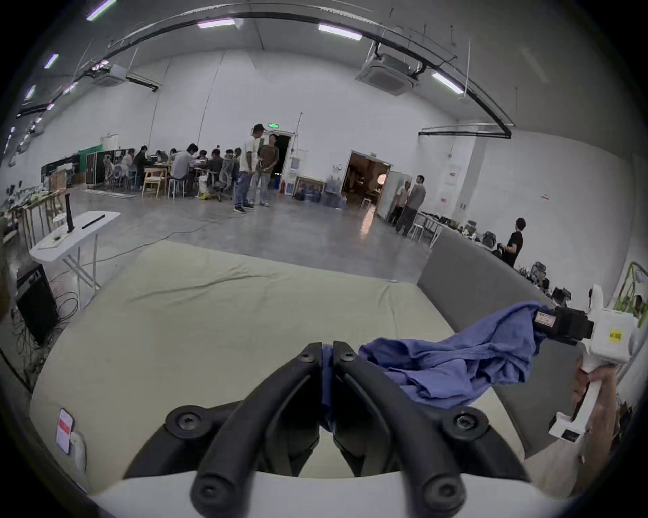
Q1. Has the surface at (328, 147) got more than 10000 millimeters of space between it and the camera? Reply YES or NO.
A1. NO

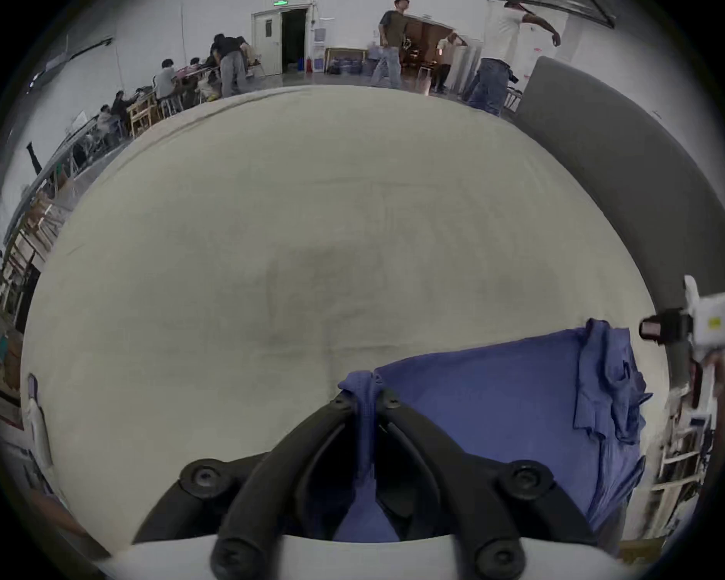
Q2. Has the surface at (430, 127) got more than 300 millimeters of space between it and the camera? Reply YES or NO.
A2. YES

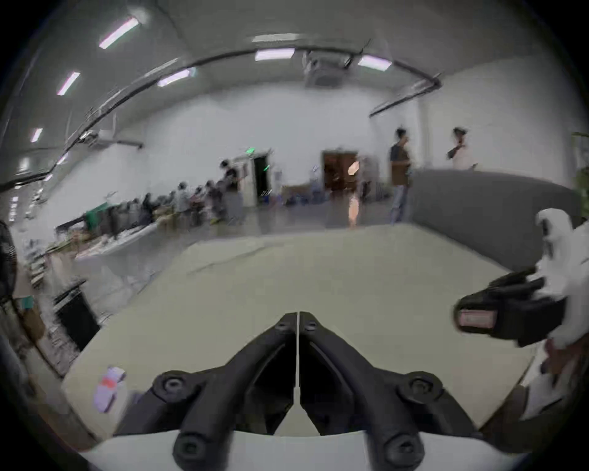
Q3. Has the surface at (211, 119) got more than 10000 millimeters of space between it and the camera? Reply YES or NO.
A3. NO

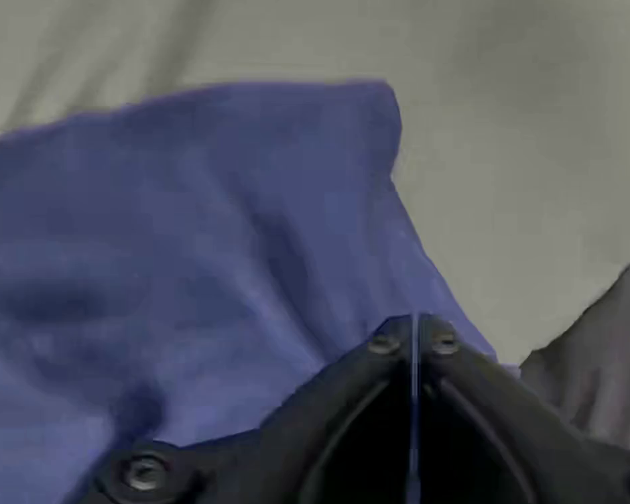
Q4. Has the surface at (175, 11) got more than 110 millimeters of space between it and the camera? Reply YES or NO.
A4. YES

